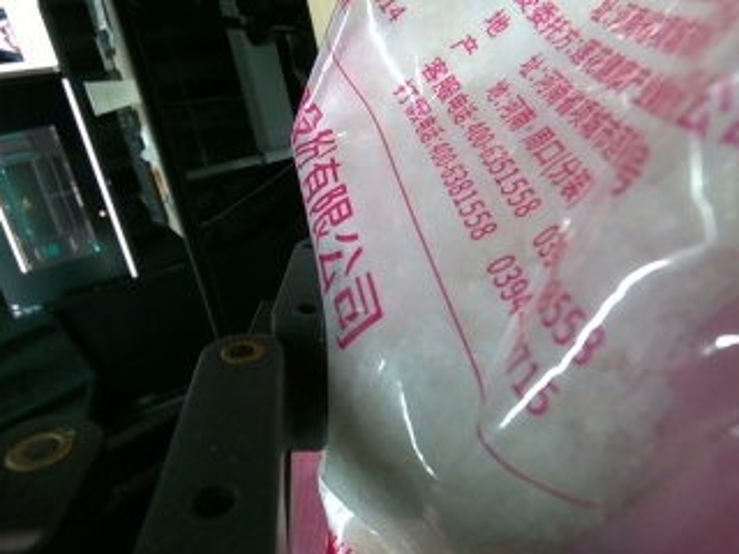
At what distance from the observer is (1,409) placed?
2.167 metres

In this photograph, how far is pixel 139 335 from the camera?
1834 mm

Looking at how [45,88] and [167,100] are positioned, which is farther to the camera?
[167,100]

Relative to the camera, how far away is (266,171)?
6.043 feet

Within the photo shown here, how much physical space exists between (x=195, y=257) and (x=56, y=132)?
0.689m

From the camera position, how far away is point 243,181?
5.948ft

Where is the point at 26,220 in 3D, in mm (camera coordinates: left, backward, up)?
(1099, -1613, 182)

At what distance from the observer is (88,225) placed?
1.678 m

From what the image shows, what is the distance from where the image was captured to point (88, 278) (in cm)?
173.0

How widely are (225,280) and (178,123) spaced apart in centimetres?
57.3

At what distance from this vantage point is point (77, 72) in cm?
156.6

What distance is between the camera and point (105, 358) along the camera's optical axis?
182.8 centimetres

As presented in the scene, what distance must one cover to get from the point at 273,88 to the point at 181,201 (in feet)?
1.859

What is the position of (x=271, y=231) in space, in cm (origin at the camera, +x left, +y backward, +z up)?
(37.0, -190.6, 17.0)

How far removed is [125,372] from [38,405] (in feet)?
2.275

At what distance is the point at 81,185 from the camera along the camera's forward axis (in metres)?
1.636

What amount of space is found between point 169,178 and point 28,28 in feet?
2.467

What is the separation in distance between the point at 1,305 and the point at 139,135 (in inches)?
50.57

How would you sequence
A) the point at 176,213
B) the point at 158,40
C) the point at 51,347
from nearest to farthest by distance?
the point at 176,213 < the point at 158,40 < the point at 51,347

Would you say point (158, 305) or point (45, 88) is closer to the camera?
point (45, 88)

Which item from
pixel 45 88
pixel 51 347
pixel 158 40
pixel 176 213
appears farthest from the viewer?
pixel 51 347

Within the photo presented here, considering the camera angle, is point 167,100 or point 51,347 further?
point 51,347

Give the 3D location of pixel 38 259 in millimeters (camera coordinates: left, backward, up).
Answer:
(1092, -1658, 57)
